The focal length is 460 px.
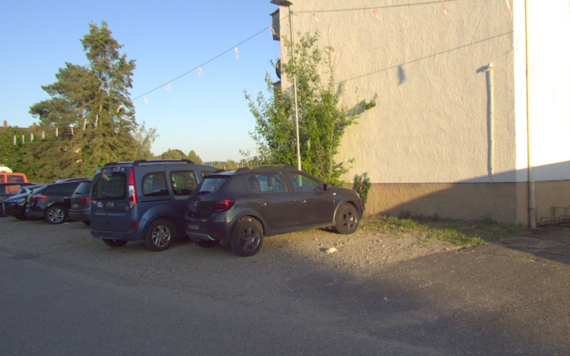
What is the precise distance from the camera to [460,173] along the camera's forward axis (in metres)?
10.3

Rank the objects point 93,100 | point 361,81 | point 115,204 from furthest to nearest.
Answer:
point 93,100
point 361,81
point 115,204

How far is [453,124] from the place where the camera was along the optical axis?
34.3 feet

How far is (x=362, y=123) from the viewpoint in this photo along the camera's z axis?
1335 cm

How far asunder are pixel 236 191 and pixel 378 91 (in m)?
6.14

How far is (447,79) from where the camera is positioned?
1056 cm

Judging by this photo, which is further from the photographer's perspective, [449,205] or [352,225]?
[449,205]

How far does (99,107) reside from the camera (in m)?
55.4

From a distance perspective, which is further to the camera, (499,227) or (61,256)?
(61,256)

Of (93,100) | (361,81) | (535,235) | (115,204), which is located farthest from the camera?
(93,100)

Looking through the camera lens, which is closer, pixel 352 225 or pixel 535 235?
pixel 535 235

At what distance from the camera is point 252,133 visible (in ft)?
47.9

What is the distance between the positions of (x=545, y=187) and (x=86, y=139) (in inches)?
2182

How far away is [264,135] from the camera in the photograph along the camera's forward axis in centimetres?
1281

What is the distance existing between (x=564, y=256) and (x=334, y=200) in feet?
14.7

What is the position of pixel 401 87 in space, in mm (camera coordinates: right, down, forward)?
(3112, -2325, 11870)

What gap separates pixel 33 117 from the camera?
62141mm

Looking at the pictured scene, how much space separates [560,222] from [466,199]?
6.61 feet

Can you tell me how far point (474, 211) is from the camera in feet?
32.9

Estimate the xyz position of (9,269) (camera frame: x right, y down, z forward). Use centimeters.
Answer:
(-492, 160, 865)

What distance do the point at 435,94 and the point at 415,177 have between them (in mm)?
2114

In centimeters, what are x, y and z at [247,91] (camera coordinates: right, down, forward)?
(-117, -268, 1468)

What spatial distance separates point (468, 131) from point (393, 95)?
2.66 m
